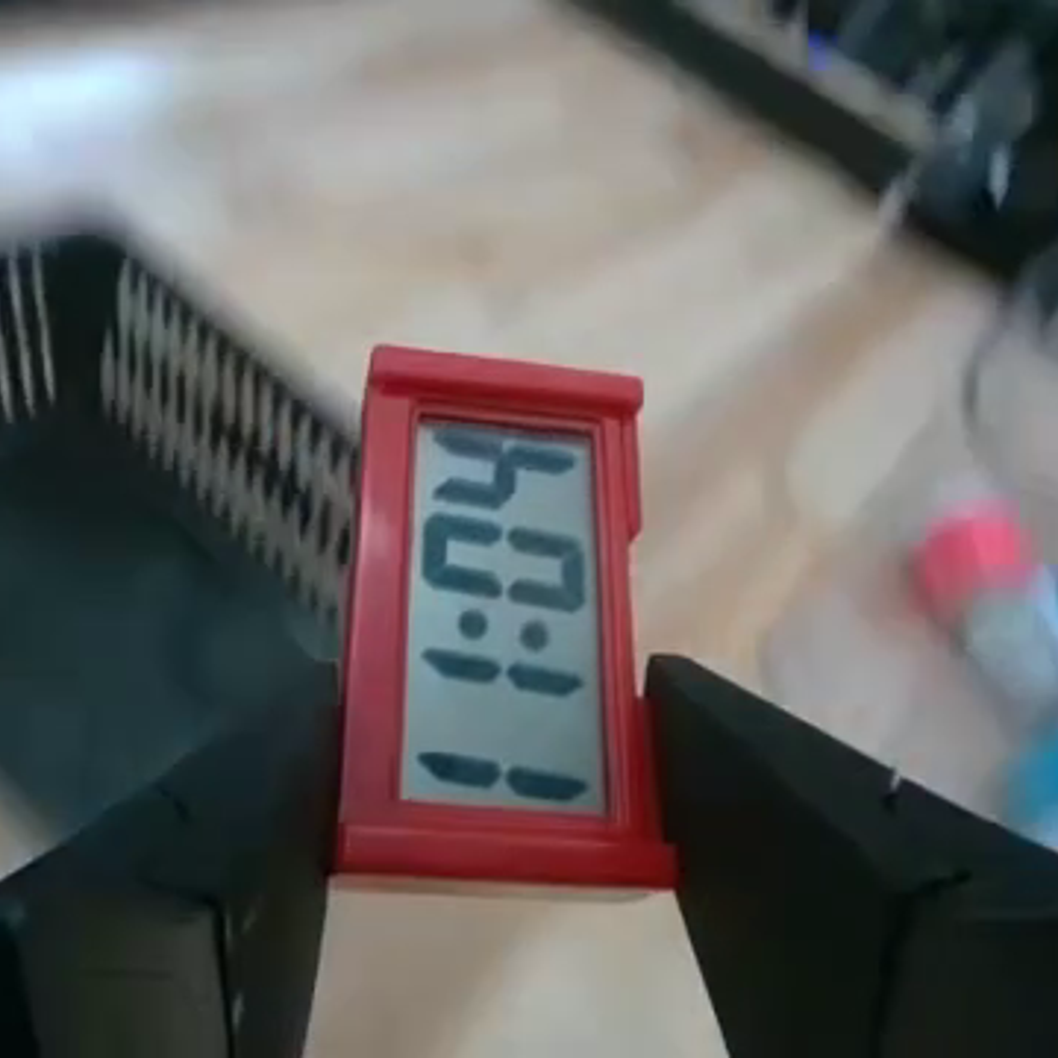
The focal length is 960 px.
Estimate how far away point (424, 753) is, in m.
0.092
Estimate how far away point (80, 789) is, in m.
0.203
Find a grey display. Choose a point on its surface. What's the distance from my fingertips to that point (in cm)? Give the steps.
Where the fingertips would meet: pixel (503, 705), depth ~ 11.0 cm
Grey display: pixel (504, 615), depth ~ 10.0 cm
Ahead = object depth - fingertip depth = 10.0 - 11.0 = -1.0 cm
Right of the fingertips ~ -0.1 cm
Down from the fingertips ~ -1.1 cm
Distance = sqrt(ahead**2 + right**2 + down**2) = sqrt((-1.0)**2 + (-0.1)**2 + (-1.1)**2) = 1.5 cm
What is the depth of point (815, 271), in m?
0.452
